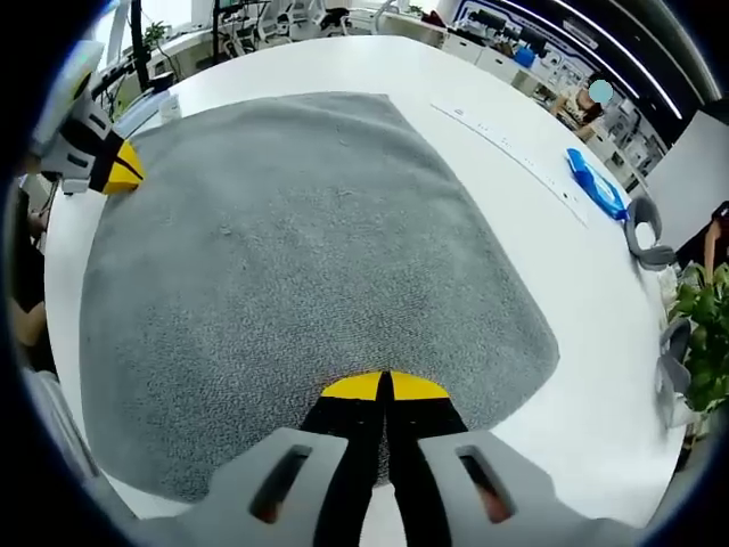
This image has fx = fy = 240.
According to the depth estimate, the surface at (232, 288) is 12.0cm from the camera.
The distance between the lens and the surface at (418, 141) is 21.0cm.
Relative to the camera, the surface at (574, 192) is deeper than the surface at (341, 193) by 12.1cm.
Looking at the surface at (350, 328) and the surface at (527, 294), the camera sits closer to the surface at (350, 328).
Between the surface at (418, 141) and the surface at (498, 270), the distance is 14.3cm.
